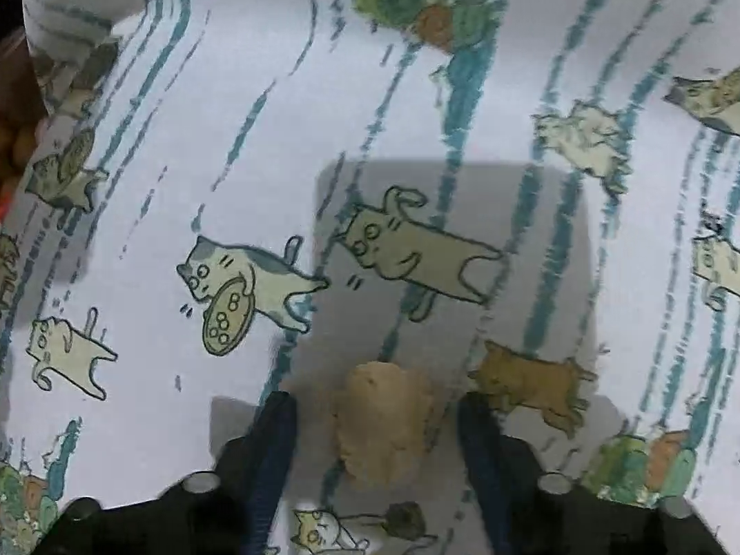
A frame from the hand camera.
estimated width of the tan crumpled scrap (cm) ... 2.8
